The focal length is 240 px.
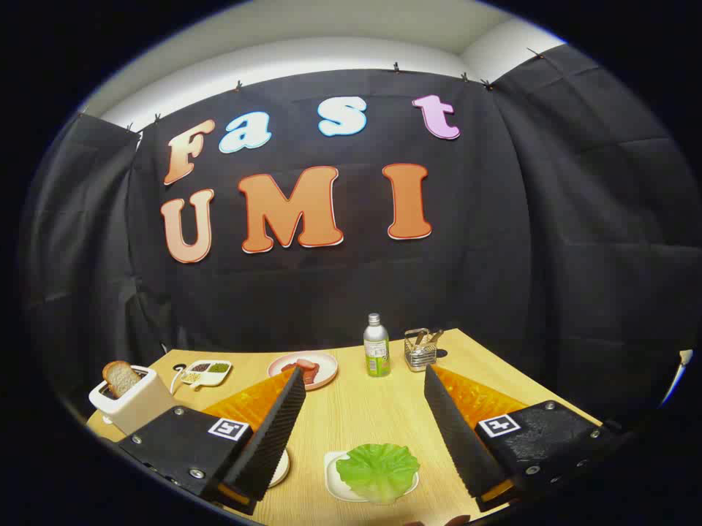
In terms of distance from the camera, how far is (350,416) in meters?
0.389

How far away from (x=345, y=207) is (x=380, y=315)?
441mm

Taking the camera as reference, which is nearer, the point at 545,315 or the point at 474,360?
the point at 474,360

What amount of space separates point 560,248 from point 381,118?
80.1cm

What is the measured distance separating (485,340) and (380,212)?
67.4cm

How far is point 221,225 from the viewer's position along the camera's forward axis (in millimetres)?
782

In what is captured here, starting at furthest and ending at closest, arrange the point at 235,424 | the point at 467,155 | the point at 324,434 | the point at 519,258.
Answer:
the point at 467,155, the point at 519,258, the point at 324,434, the point at 235,424

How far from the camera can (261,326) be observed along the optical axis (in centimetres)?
82.2

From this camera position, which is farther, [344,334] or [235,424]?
[344,334]

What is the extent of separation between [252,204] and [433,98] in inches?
33.87

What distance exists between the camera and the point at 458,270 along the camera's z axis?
2.576 feet

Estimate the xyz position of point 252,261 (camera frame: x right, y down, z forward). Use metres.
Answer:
(-0.347, -0.010, 0.798)

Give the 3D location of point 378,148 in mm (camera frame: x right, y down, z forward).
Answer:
(89, -456, 740)

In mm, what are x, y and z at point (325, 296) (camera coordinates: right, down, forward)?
(-86, 129, 804)

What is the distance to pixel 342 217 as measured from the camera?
2.528ft

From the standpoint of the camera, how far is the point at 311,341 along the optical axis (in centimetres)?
81.9

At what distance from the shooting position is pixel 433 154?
0.739 meters

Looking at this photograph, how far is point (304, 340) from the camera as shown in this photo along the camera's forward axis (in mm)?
820

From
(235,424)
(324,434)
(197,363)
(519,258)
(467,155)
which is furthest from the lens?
(467,155)

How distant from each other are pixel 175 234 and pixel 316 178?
639 millimetres

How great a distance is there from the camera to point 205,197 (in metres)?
0.769

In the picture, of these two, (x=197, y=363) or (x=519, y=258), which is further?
(x=519, y=258)

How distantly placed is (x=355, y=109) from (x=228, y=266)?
0.815 meters
